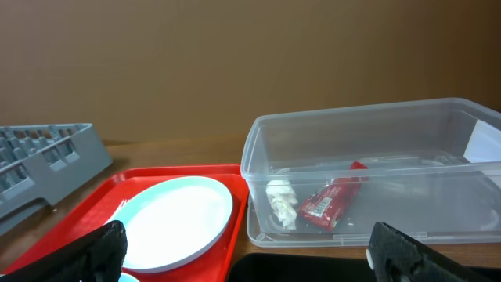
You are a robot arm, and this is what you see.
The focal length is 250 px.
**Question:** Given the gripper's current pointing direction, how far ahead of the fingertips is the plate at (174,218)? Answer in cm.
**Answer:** It's 22.7 cm.

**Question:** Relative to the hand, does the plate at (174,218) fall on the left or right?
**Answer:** The plate at (174,218)? left.

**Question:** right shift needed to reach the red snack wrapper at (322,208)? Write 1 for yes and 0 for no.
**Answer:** 1

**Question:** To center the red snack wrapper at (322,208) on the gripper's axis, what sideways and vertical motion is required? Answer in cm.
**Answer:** Go 8.3 cm right and 11.8 cm down.

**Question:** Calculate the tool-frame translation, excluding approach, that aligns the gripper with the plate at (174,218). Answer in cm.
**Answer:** You'd move 11.2 cm left and 19.5 cm down.

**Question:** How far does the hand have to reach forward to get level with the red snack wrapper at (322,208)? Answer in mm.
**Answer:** Roughly 158 mm.

